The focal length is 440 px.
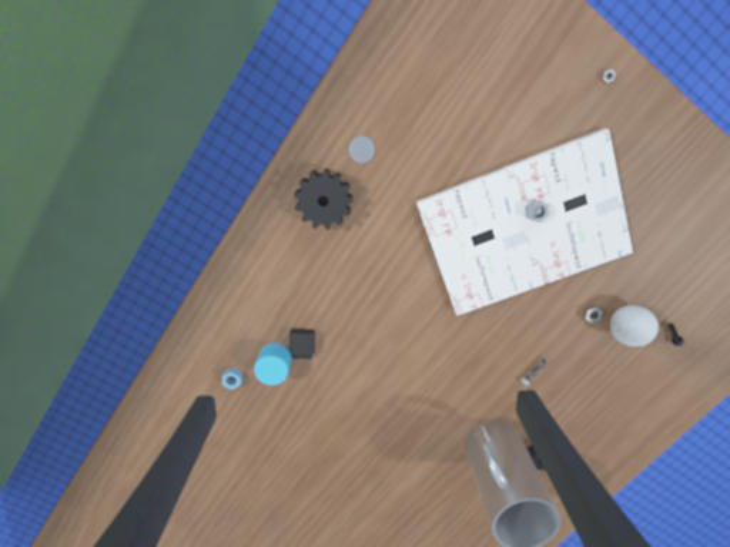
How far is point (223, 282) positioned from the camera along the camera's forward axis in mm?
457

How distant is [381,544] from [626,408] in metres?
0.36

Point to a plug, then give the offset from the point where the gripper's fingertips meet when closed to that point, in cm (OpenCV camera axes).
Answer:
(301, 344), offset (-6.8, 3.1, 32.1)

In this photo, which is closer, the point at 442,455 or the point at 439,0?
the point at 439,0

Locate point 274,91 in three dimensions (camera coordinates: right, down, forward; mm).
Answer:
(-244, -489, 1189)

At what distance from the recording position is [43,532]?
1.859 feet

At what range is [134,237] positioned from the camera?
3.992ft

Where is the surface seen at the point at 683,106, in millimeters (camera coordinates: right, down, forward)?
(295, -155, 410)

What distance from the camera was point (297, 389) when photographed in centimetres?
50.3

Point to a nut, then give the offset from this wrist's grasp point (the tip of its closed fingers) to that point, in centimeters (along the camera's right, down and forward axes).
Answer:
(541, 215), offset (16.9, -9.9, 27.7)

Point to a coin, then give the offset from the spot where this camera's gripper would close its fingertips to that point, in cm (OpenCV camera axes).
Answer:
(361, 148), offset (-0.4, -16.0, 26.6)

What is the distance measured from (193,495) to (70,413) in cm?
127.0

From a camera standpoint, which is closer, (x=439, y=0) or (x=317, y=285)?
(x=439, y=0)

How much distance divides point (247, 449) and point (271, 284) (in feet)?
0.71

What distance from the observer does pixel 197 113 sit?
106.8cm

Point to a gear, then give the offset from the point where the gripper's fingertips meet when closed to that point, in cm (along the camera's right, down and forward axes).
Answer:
(324, 208), offset (-3.8, -10.4, 26.3)

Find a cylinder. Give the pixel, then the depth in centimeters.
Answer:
[273,363], 45.9 centimeters

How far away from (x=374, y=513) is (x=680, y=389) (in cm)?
40.1

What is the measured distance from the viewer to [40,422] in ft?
5.01

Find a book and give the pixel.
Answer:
[518, 247]

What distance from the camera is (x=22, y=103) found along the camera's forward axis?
495 mm

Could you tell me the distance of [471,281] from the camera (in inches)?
17.85
